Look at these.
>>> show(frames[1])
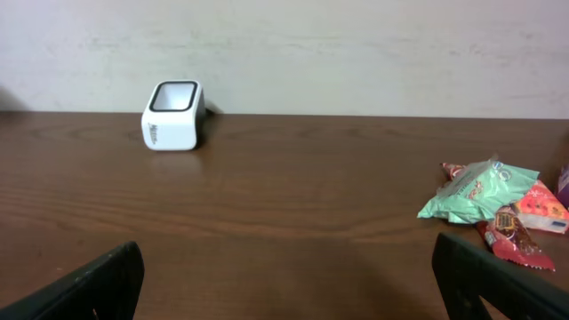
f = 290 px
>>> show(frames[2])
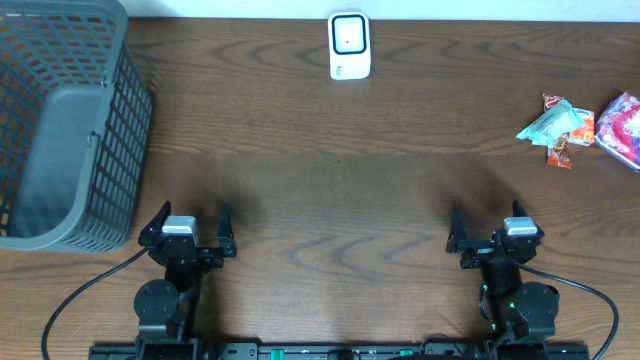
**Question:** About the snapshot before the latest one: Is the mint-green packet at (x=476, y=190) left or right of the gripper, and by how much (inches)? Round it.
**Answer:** right: 9 inches

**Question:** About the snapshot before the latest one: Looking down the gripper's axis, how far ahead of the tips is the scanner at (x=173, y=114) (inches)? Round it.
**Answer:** about 15 inches

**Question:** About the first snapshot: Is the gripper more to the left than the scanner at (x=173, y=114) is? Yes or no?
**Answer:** no

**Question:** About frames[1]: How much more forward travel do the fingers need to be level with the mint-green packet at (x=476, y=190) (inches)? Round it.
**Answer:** about 8 inches

